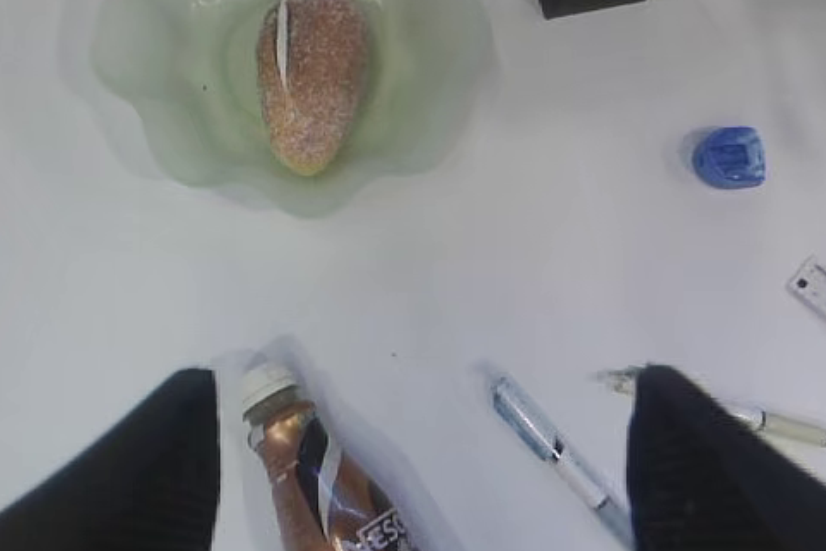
gap between jaw tips and the bottle at pixel x=357, y=534? Give it in metres. 0.303
